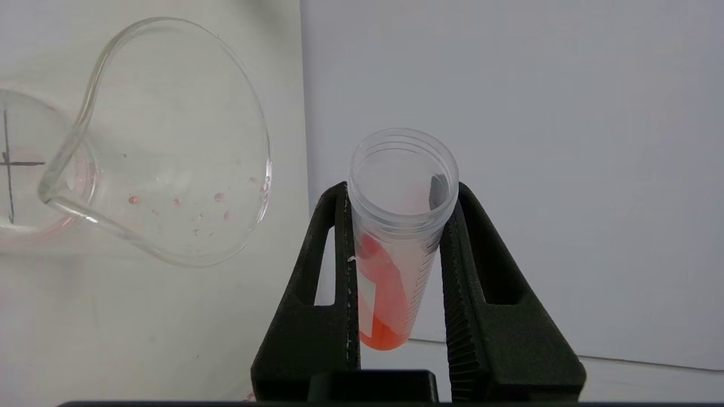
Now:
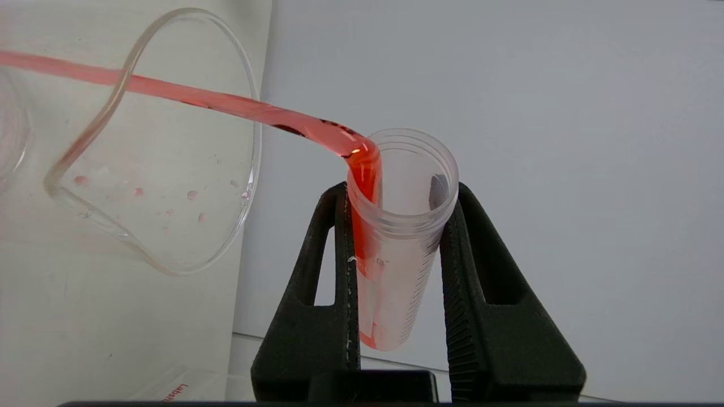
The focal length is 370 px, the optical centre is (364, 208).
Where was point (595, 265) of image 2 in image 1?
[706, 215]
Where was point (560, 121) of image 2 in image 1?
[630, 54]
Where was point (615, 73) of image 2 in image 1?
out of view
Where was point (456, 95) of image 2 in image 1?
[500, 54]
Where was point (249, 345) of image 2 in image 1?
hidden
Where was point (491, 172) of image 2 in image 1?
[553, 129]
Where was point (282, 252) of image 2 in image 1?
hidden
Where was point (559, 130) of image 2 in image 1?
[631, 65]
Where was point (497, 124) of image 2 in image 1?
[552, 74]
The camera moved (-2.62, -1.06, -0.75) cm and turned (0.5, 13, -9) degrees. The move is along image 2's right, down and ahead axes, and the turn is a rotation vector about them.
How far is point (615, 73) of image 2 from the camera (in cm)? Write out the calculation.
Same point in image 1: out of view, so can't triangulate
Depth by eye ~ 35.2 cm
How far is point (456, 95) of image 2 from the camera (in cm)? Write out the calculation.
Same point in image 1: (500, 54)
Lens distortion: small
Corrected for the turn = (500, 54) rotated by (-0.5, -13, 9) degrees = (431, 82)
Disparity in x = 431 - 456 = -25 px
Pixels from centre = 431 - 364 = 67 px
Depth = (focal length * move right - pixels from centre * move ahead) / disparity = (370 * (-2.62) - 67 * (-0.75)) / (-25) = (-969.4 - (-50.25)) / (-25) = -919.15 / (-25) = 36.8 cm
